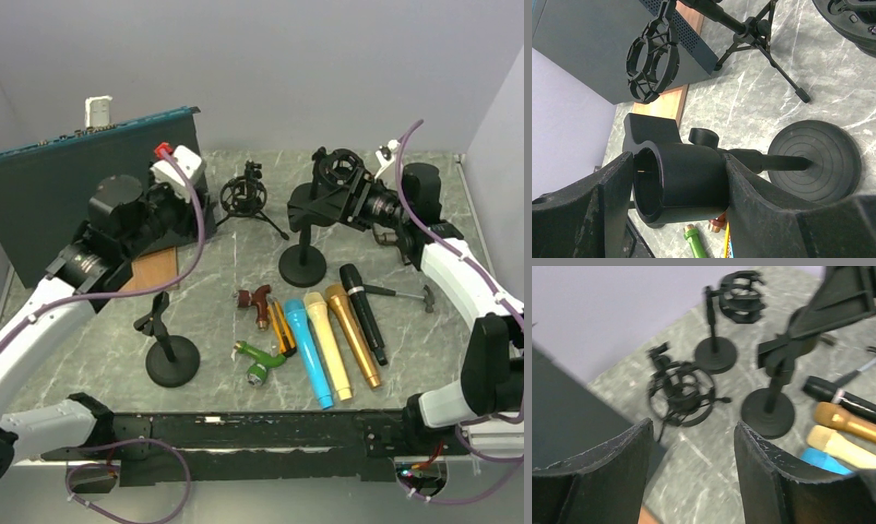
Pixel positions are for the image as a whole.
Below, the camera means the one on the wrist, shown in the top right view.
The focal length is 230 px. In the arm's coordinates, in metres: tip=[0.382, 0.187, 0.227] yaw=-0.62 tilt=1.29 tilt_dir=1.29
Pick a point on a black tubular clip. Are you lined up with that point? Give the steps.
Black tubular clip: at (682, 183)
Spot straight below the gripper: (679, 157)
Error right in the picture: about 0.025 m
Error up in the picture: about -0.018 m
Picture right, in the arm's axes = (cos(yaw), sin(yaw)) = (cos(-0.62), sin(-0.62)) = (0.814, -0.581)
Picture up, in the arm's axes = (-sin(yaw), cos(yaw)) = (0.581, 0.814)
Move = error right * picture right + error up * picture up = 0.025 * (0.814, -0.581) + (-0.018) * (0.581, 0.814) = (0.010, -0.029) m
Goal = tip + move = (0.382, 0.187) + (0.010, -0.029) = (0.392, 0.158) m
Distance to move = sqrt(0.010^2 + (-0.029)^2) = 0.031 m
Lined up (within 0.02 m)? 0.031 >= 0.02, so no
